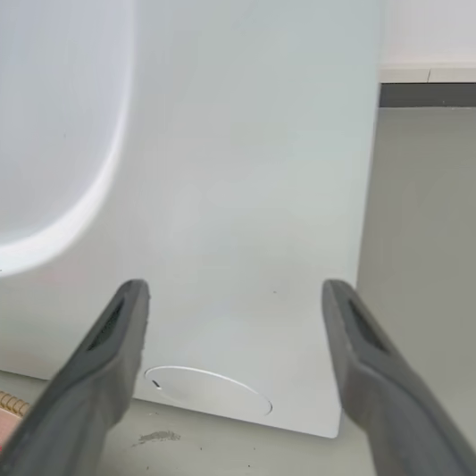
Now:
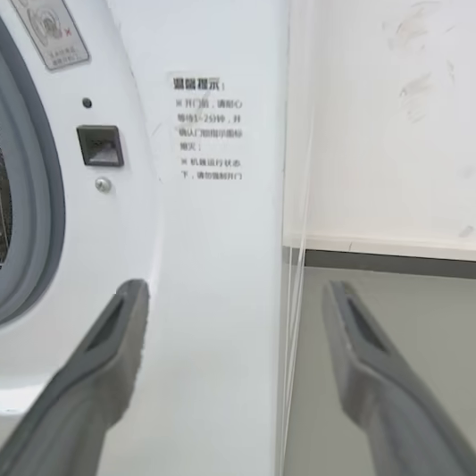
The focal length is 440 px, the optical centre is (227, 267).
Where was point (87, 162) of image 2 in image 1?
out of view
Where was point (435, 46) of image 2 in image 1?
out of view
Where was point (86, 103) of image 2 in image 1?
out of view
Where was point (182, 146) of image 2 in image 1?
out of view
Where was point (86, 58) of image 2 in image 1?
out of view
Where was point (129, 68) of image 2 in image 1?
out of view
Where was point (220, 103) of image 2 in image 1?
out of view
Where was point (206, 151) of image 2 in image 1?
out of view
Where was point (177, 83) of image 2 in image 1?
out of view
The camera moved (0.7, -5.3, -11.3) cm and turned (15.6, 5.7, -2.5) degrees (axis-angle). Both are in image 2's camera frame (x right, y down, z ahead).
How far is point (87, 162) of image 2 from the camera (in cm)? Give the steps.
Match in image 1: out of view, so can't triangulate
Estimated depth ≈ 24.1 cm
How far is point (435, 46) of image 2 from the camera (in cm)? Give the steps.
Match in image 1: out of view, so can't triangulate
Estimated depth ≈ 67.1 cm
